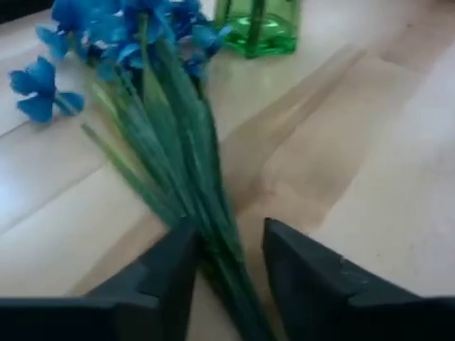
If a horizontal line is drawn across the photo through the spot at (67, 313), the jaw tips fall above it.
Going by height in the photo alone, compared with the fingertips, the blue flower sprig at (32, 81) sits higher.
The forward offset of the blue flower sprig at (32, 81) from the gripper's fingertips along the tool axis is 55 mm.
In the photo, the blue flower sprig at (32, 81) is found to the left of the gripper.
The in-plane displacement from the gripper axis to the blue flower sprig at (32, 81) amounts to 90 mm left and 48 mm up.
